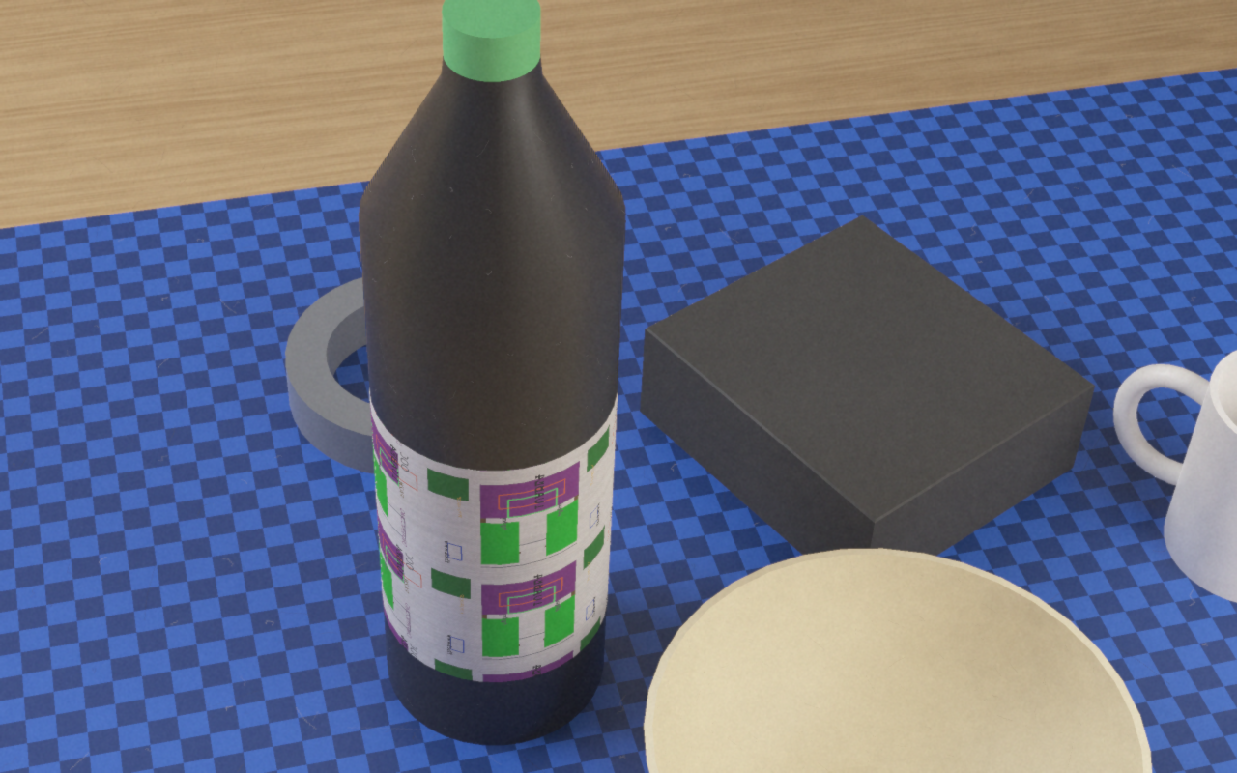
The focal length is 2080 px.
| lens-to-mug at x=1202, y=472 distance (centimetres) | 86.0 |
| depth gap the point at x=1078, y=43 vs the box at x=862, y=397 (centimetres) | 141.5 |
| Euclidean distance the point at x=526, y=612 to the box at x=862, y=397 (centimetres) | 20.3 |
